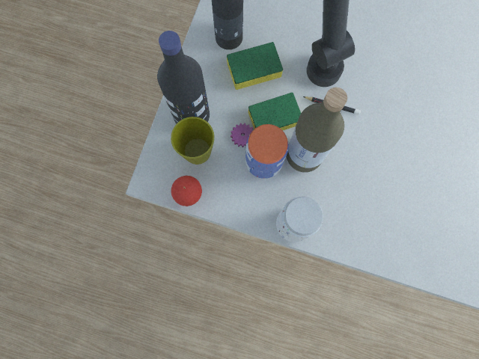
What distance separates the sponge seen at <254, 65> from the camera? 90.2 centimeters.
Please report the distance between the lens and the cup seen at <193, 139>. 90.2 centimeters.
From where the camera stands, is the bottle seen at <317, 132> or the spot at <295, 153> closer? The bottle seen at <317, 132>.
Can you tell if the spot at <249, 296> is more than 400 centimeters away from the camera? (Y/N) N.
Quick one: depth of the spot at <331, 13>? 74.2 centimeters.
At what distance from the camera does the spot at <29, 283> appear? 174.8 centimeters.
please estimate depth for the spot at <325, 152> 75.1 centimeters.
